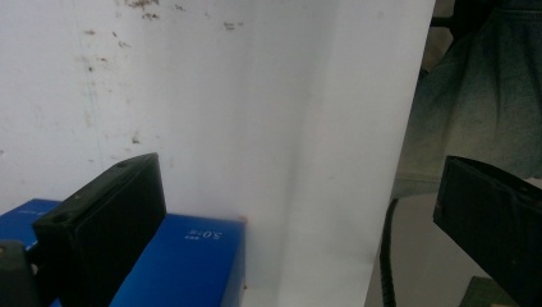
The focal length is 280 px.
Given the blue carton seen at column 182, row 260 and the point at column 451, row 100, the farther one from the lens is the point at column 451, row 100.
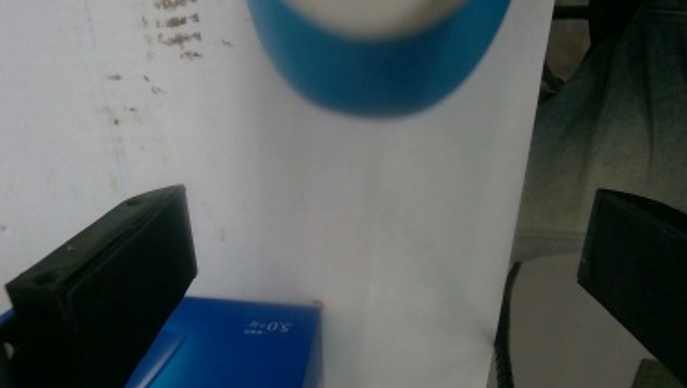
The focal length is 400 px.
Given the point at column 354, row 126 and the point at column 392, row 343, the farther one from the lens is the point at column 392, row 343.
